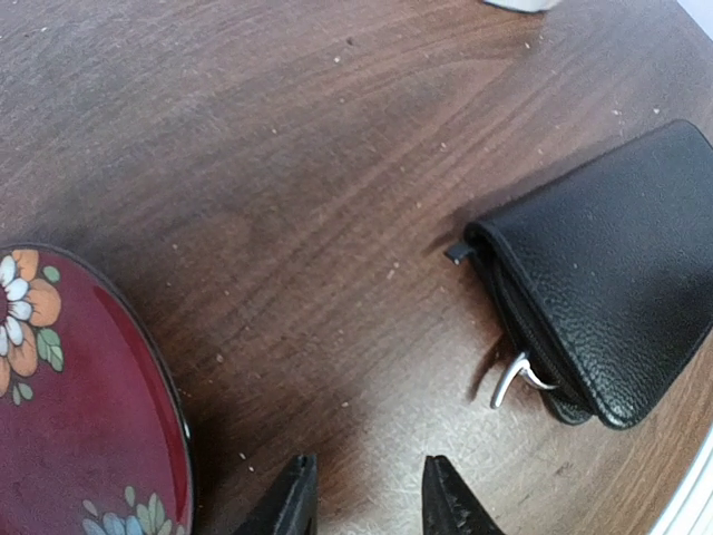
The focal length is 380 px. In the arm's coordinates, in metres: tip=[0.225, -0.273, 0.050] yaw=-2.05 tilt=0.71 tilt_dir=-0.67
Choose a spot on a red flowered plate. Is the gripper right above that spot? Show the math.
Red flowered plate: at (95, 434)
Spot straight below the gripper: (352, 447)
Error right in the picture ~ -0.100 m
Error up in the picture ~ -0.002 m
Picture right, in the arm's axes = (cos(yaw), sin(yaw)) = (cos(-2.05), sin(-2.05)) = (-0.461, -0.887)
Picture up, in the arm's axes = (-sin(yaw), cos(yaw)) = (0.887, -0.461)
Move = error right * picture right + error up * picture up = -0.100 * (-0.461, -0.887) + (-0.002) * (0.887, -0.461) = (0.044, 0.090) m
Goal = tip + move = (0.225, -0.273) + (0.044, 0.090) = (0.269, -0.183) m
Length of the move = sqrt(0.044**2 + 0.090**2) = 0.100 m
Lined up (within 0.02 m)? 0.100 >= 0.02, so no
